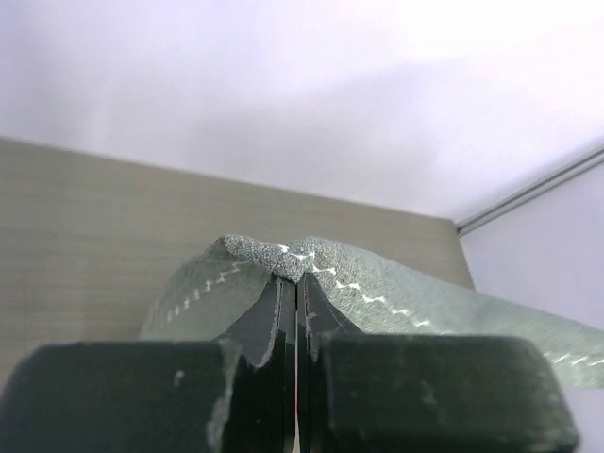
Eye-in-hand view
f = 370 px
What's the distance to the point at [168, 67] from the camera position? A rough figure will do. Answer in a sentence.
That's 52 cm.
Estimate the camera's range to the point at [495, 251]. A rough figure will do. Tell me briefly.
Looks like 101 cm.
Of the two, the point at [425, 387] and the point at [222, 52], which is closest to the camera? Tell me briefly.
The point at [425, 387], it seems.
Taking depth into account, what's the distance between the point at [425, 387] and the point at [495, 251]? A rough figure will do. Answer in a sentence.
That's roughly 111 cm.
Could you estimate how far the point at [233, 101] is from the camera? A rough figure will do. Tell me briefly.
59 cm.
